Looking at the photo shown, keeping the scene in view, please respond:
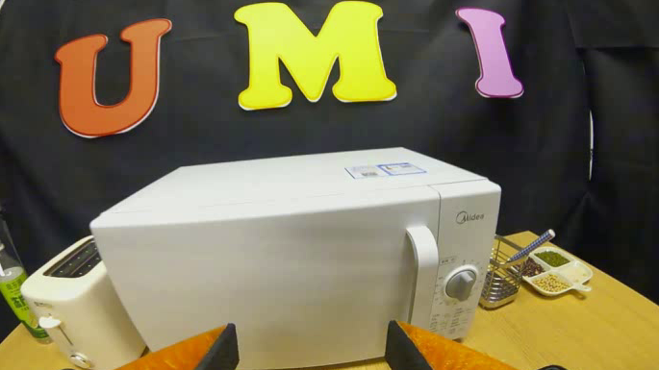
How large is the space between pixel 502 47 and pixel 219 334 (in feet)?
2.85

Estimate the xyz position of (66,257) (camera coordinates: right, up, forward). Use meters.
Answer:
(-0.370, -0.112, 0.305)

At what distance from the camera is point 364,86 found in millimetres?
641

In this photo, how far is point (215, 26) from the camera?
0.55 metres

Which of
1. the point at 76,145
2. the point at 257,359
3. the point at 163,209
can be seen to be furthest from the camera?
the point at 76,145

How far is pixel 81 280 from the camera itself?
0.25 metres

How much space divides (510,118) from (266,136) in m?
0.60

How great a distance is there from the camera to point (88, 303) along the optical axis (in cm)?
23.7

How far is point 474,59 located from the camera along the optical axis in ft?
2.11

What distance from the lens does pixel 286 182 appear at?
0.32 m

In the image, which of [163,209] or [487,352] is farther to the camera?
[487,352]

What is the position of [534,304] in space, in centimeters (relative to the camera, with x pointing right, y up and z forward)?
(33.4, -21.3, 38.1)

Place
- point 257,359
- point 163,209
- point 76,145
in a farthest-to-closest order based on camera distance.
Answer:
point 76,145, point 257,359, point 163,209

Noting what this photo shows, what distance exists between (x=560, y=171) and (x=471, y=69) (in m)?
0.42

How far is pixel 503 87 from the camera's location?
0.66m

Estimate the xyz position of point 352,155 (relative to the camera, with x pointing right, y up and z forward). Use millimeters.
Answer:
(36, 53, 479)

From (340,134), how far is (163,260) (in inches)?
19.71

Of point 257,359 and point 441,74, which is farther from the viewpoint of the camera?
point 441,74

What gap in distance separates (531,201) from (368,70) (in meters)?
0.59

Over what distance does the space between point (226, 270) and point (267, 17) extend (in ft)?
1.97

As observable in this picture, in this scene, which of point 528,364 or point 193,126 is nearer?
point 528,364

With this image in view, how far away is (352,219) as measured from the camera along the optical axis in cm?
24.7

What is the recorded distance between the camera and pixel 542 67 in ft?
2.09
